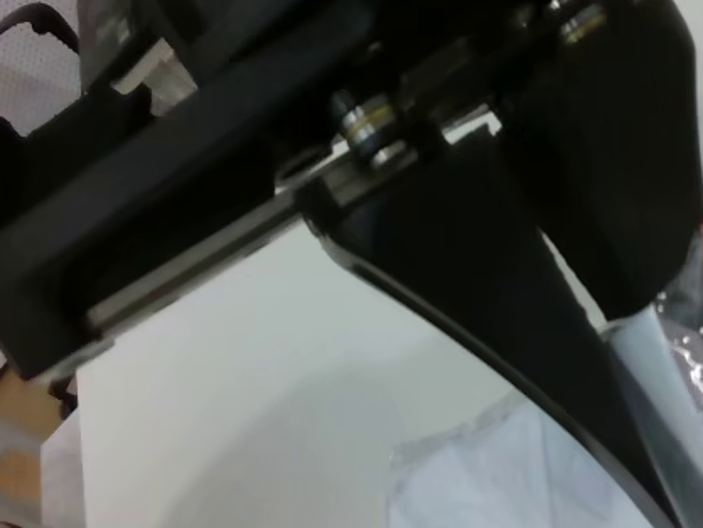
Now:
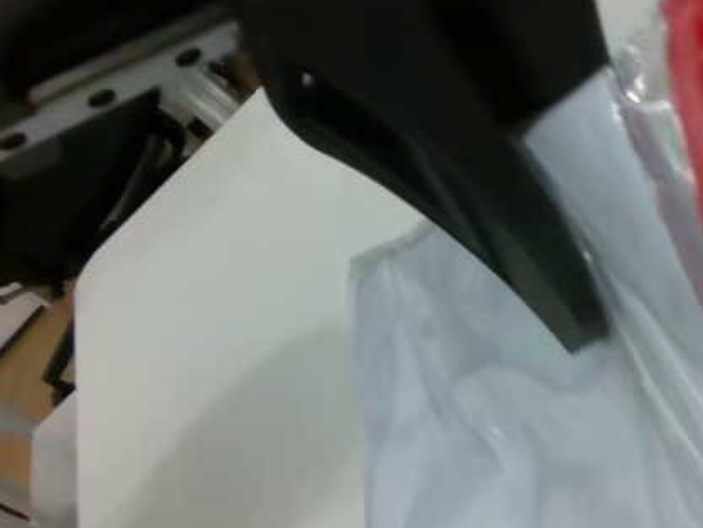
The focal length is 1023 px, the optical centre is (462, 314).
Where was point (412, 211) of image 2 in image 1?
hidden
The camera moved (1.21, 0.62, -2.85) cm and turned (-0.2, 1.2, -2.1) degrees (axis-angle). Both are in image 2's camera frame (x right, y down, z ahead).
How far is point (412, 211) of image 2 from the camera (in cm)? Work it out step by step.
Match in image 1: hidden, so can't triangulate
Depth ~ 45.9 cm
